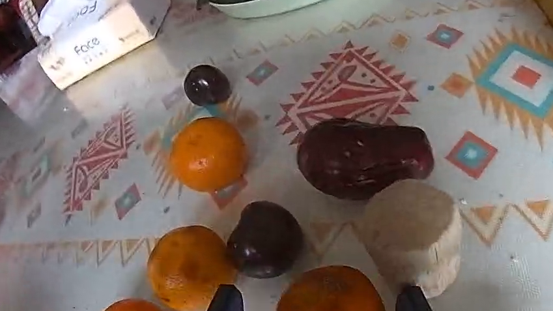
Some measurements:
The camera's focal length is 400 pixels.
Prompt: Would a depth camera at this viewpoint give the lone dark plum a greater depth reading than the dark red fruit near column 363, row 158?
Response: Yes.

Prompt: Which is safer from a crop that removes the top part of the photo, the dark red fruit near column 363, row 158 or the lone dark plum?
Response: The dark red fruit.

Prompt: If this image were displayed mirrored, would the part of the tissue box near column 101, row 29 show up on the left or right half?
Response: Right.

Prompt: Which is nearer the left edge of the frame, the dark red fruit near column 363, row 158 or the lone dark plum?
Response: The lone dark plum.

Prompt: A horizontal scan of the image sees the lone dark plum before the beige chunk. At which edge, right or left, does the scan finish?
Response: Right.

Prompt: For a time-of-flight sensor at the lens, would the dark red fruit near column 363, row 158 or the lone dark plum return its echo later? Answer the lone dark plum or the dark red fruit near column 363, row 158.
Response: The lone dark plum.

